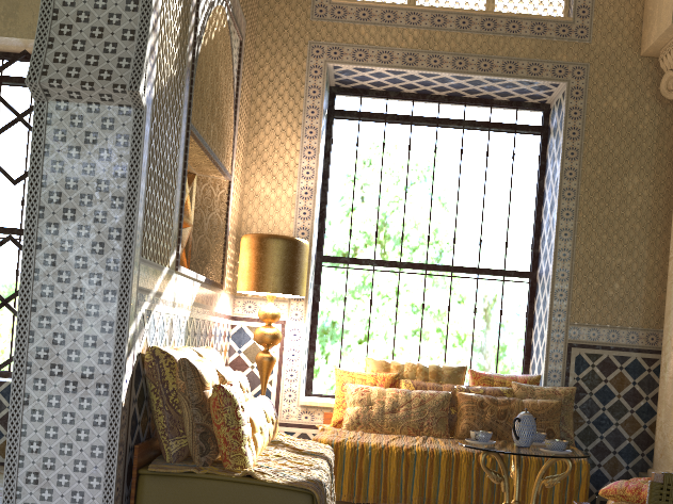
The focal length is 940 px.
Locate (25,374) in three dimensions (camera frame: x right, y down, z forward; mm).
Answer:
(-1964, 776, 5974)

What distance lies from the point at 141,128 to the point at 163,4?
101 cm

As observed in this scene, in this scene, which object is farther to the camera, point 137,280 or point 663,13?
point 663,13

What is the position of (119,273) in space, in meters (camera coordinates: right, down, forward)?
(-1.36, 0.14, 6.02)

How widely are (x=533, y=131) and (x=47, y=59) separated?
24.3ft

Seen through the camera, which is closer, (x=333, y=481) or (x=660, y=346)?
(x=333, y=481)

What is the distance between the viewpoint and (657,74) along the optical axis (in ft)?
36.6

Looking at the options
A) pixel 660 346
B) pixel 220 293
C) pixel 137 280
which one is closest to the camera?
pixel 137 280

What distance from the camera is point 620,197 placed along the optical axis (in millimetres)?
11028

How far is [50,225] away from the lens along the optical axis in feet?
20.0

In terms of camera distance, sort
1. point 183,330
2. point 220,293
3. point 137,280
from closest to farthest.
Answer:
point 137,280
point 183,330
point 220,293

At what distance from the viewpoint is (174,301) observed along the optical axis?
7.56 meters

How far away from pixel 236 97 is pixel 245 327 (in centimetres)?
263

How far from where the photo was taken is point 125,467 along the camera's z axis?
6.26 m

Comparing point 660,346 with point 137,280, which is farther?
point 660,346

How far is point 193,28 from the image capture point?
7666 millimetres

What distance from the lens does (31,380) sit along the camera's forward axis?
599 centimetres

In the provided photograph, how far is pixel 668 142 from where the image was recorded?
36.4ft

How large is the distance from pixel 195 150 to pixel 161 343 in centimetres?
209

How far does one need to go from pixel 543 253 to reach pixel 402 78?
273 centimetres

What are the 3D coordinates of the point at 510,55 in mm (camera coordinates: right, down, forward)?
(2031, -2275, 11234)

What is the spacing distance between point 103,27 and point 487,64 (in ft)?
19.9

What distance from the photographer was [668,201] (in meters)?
11.0
